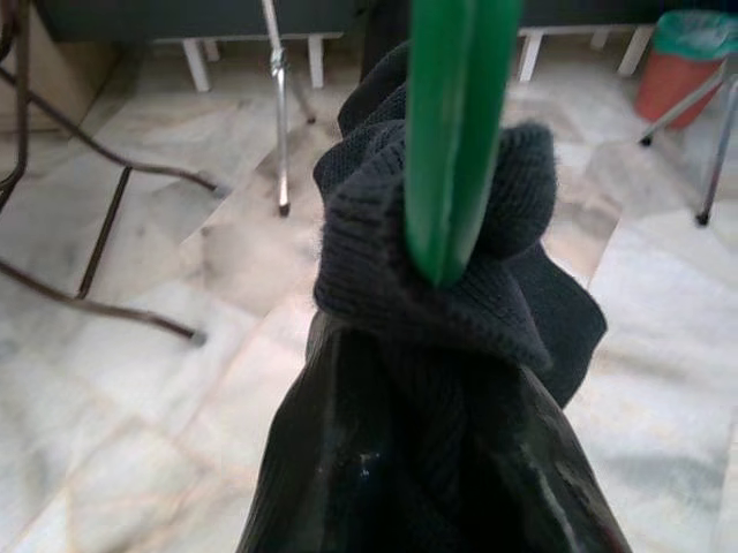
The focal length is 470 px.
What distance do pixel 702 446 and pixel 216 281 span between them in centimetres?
100.6

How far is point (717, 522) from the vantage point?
2.486 feet

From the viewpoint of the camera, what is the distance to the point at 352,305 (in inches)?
2.45

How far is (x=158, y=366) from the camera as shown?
90.9 cm

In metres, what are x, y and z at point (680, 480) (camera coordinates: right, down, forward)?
(0.520, 0.345, 0.794)

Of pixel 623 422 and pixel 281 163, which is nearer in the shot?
pixel 623 422

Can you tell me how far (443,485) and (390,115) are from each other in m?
0.084

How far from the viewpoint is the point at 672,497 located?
778 millimetres

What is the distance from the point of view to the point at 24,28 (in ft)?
2.959

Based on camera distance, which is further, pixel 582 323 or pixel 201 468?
pixel 201 468

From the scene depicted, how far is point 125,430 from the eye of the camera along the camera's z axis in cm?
83.6

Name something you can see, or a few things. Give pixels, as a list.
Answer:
- green hanger [453,127]

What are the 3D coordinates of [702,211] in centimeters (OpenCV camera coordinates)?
(83.2, -17.1, 118.0)

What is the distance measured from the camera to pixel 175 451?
2.674 feet

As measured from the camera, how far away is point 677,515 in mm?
761

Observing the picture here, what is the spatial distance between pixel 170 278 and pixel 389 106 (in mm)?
1047

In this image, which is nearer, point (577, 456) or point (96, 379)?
point (577, 456)

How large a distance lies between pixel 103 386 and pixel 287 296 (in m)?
0.391
